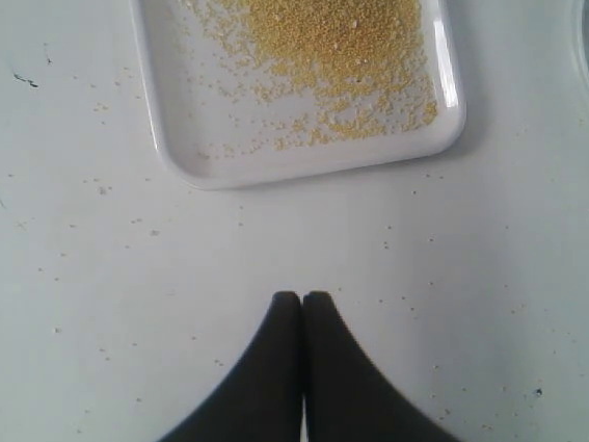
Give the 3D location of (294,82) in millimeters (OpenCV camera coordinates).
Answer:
(0, -85, 311)

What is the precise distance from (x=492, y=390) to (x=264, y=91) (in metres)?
0.23

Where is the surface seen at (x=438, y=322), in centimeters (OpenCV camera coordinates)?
(8.9, 6.3, 32.2)

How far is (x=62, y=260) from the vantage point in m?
0.28

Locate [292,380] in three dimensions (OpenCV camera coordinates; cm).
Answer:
(0.0, 2.5, 8.3)

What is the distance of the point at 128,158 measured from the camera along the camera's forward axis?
29.4 centimetres

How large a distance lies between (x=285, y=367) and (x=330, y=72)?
0.851 ft

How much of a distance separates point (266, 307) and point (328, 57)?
158 mm

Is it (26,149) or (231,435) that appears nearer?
(231,435)

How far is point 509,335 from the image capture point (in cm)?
33.0

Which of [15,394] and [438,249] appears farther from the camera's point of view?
[438,249]

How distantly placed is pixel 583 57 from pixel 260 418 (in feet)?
1.21

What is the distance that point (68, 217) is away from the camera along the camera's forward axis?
286mm

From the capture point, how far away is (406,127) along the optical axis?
0.33 metres

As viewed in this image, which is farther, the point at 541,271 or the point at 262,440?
the point at 541,271

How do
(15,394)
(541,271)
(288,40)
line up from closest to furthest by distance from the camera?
(15,394) → (288,40) → (541,271)

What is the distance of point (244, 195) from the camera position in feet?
1.00

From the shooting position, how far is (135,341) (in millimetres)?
289

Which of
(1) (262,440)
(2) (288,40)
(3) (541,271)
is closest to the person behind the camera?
(1) (262,440)

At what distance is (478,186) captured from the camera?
0.33 meters

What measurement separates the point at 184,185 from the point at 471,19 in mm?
218

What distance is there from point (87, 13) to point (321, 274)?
0.20 m

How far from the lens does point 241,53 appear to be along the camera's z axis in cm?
30.6
